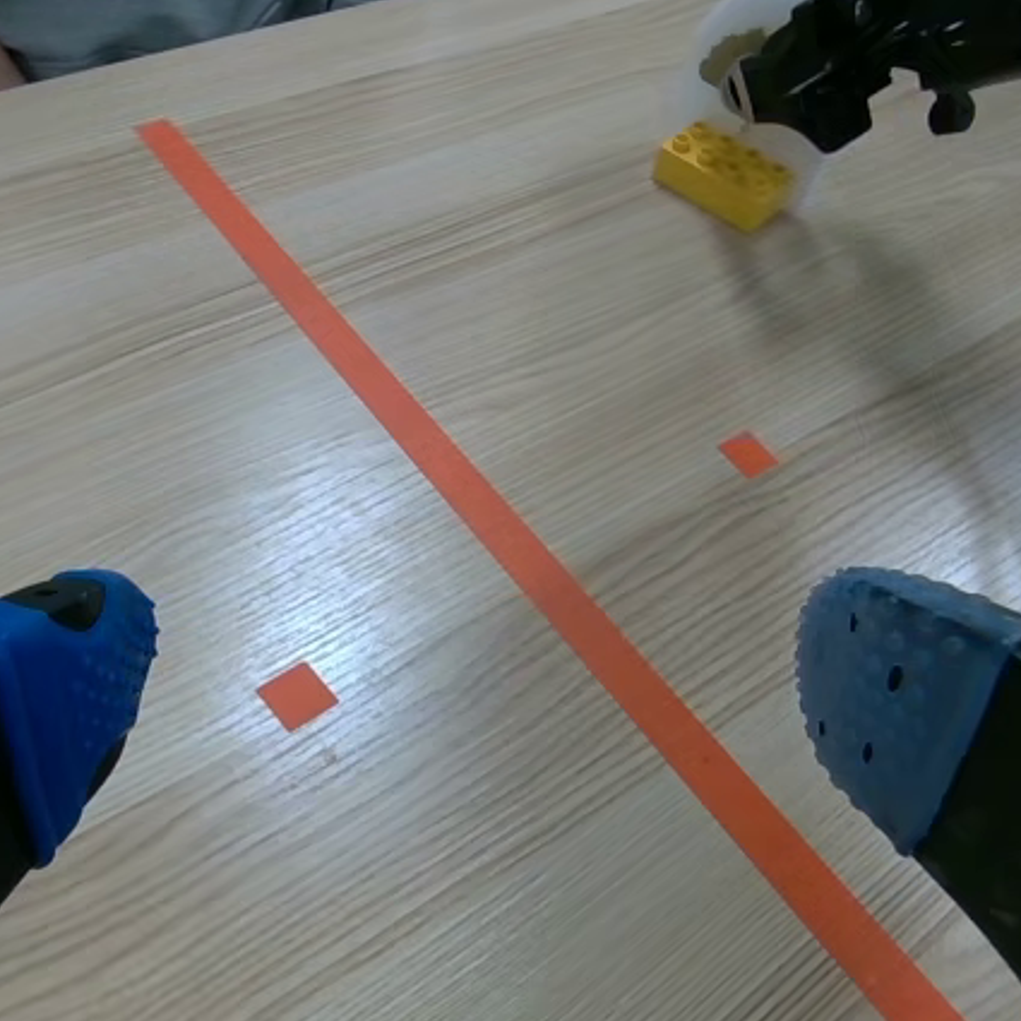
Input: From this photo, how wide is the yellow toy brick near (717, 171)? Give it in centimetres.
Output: 3.9 centimetres.
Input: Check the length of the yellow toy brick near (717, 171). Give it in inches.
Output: 2.7 inches.
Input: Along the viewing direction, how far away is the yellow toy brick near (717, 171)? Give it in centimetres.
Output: 48.1 centimetres.
